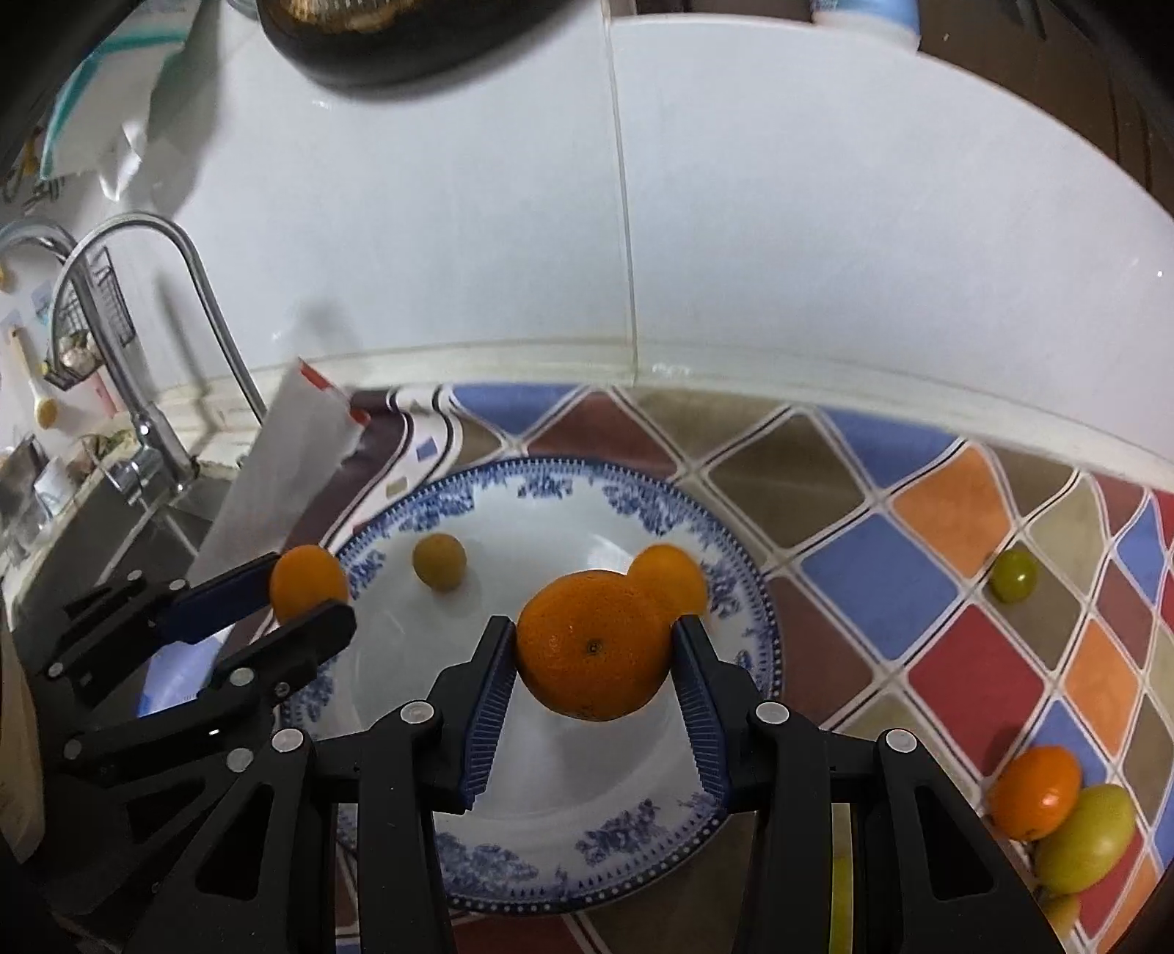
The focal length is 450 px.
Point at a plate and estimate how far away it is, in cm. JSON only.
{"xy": [585, 813], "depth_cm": 12.7}
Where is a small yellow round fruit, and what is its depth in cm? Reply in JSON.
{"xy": [438, 558], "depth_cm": 19.6}
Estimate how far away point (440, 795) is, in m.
0.063
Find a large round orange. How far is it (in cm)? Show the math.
Pixel: (593, 641)
Edges: (516, 645), (670, 645)
Apparent size = 670 - 516 = 154 px
True size ≈ 3.9 cm
Distance = focal length × true size / apparent size = 450 × 3.9 / 154 = 11.4 cm
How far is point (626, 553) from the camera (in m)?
0.208
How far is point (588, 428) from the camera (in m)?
0.248
